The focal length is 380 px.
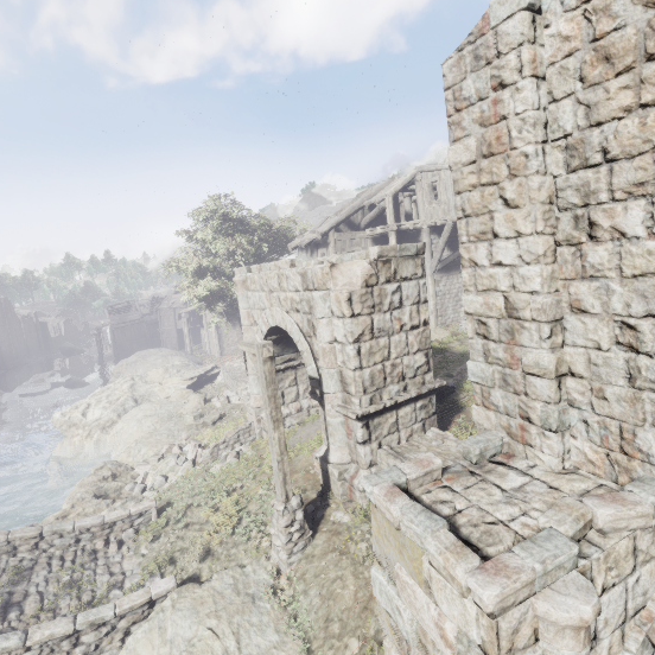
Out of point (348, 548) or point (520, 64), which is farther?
point (348, 548)

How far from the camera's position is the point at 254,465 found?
12.4m

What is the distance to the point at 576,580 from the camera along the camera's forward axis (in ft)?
11.4

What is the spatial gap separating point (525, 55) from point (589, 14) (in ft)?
2.06

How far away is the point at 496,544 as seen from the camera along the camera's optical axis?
3969mm

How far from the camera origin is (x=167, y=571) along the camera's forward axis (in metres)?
9.74

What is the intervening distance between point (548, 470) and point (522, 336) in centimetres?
181

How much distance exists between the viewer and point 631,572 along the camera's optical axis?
3.99m

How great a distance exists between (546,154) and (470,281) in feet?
6.08

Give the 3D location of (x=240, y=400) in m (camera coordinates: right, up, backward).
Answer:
(-4.49, -3.73, -19.65)

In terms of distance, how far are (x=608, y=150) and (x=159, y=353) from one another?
39.0 m

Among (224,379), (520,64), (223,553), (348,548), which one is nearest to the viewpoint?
(520,64)

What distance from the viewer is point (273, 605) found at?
7889 mm

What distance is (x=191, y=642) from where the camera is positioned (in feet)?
24.0

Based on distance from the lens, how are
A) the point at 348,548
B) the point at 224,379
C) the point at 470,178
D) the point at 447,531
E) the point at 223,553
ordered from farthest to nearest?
the point at 224,379, the point at 223,553, the point at 348,548, the point at 470,178, the point at 447,531

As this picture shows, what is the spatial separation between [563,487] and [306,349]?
22.3ft

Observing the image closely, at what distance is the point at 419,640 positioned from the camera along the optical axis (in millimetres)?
4446

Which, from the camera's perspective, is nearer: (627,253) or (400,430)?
(627,253)

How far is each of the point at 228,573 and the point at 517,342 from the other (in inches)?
321

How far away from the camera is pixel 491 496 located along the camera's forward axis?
4.71m

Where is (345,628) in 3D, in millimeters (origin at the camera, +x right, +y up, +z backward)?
(322, -5271, -6828)

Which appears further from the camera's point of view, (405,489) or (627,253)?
(405,489)

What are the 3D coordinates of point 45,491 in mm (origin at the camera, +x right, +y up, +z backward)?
(-14729, -8557, -20058)
